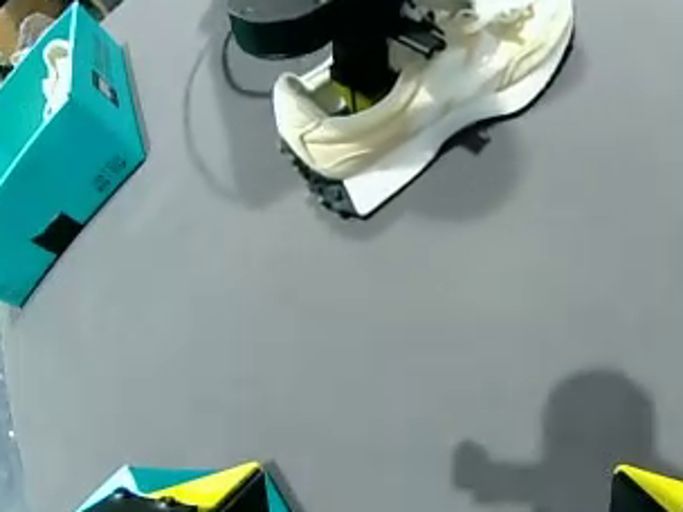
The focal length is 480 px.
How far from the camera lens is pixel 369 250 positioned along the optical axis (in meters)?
0.370

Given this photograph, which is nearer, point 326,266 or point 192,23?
point 326,266

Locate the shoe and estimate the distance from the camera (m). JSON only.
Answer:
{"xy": [452, 70], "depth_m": 0.316}

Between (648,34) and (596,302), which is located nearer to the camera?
(596,302)

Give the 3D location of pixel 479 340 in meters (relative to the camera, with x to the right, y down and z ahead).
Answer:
(0.093, 0.057, 0.308)

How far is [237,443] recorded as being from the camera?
35.5cm

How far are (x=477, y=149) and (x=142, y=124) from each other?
1.491 ft

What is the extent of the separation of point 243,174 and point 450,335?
264 mm

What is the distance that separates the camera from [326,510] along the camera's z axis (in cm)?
30.6

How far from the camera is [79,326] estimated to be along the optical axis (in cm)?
49.8

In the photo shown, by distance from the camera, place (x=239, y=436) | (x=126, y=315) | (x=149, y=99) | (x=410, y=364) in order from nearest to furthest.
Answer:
(x=410, y=364) → (x=239, y=436) → (x=126, y=315) → (x=149, y=99)

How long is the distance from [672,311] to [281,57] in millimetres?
291

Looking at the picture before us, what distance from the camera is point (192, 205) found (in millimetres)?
479

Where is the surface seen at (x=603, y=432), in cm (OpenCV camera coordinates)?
(16.1, 11.1, 25.0)

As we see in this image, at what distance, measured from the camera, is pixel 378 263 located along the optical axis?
1.188 ft

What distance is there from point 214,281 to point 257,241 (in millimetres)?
54

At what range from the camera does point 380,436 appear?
0.310 meters

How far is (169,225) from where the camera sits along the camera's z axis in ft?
1.587
